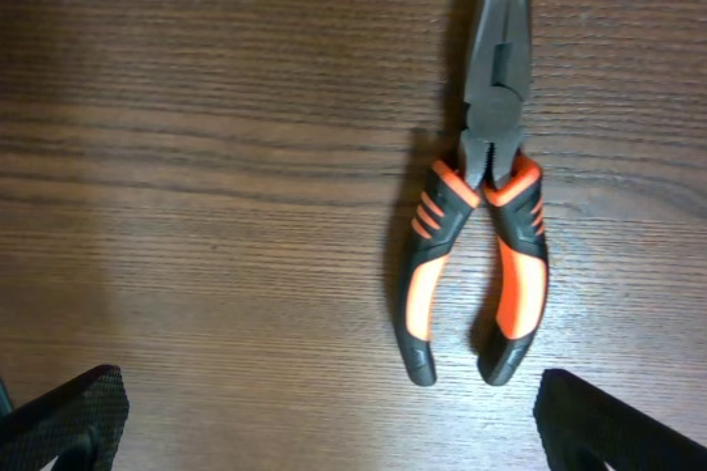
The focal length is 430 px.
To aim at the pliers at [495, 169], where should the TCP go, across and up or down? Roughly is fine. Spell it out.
Right two inches, up one inch
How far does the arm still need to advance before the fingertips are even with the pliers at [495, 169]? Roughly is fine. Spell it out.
Two inches
